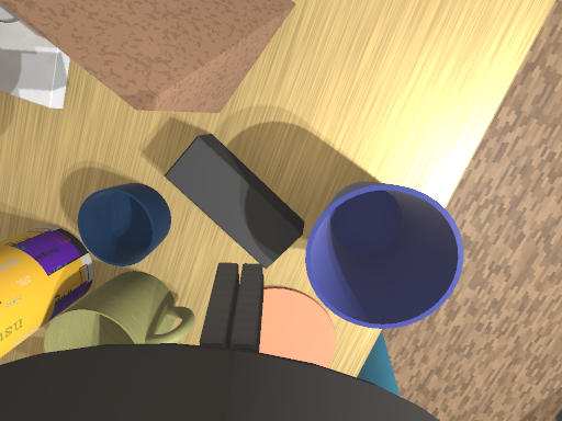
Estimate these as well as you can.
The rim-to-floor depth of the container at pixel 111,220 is 3.1 cm.
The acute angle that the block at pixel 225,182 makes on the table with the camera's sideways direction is 43°.
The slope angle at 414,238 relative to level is 81°.
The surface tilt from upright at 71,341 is 1°.
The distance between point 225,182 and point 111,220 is 12.0 cm.
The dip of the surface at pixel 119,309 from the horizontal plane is 90°.
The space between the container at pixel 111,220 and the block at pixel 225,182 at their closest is 2.7 cm.
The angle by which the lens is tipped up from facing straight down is 16°.
